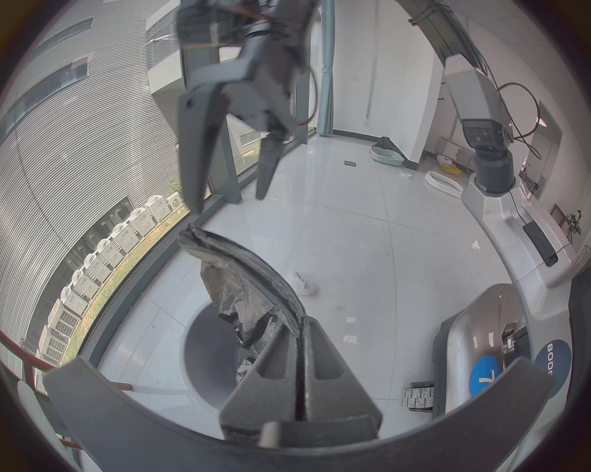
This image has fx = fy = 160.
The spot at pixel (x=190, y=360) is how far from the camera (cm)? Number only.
19.9
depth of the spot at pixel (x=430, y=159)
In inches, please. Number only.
75.8
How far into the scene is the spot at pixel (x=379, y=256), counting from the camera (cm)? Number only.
62.8
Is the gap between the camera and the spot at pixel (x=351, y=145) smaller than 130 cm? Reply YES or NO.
NO
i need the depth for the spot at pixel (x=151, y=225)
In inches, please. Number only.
22.1
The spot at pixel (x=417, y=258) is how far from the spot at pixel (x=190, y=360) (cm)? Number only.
84.9
